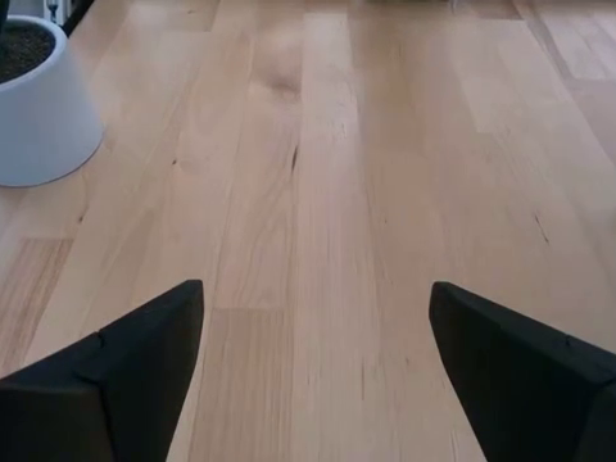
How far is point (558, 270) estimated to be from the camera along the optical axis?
0.264 m

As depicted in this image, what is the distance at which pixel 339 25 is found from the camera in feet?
1.404

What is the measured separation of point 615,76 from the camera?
0.395 m

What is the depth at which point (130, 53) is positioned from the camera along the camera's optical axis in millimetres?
381

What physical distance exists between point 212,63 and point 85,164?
15.4 centimetres

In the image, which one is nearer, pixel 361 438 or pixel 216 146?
pixel 361 438

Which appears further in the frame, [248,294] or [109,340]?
[248,294]

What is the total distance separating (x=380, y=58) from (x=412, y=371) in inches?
11.58

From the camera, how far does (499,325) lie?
0.265ft

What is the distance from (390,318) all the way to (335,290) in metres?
0.035

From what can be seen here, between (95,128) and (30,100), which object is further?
(95,128)

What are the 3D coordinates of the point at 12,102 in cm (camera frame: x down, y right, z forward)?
(-7.6, -17.5, 23.3)

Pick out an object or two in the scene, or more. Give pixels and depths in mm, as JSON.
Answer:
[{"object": "white plant pot", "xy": [4, 104], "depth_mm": 232}]

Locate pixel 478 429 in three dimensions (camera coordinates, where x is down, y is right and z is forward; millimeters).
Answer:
(41, 35, 89)

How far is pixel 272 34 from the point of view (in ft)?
1.353

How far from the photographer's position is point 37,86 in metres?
0.239

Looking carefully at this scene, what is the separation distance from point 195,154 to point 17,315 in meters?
0.155

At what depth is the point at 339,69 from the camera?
0.381 meters
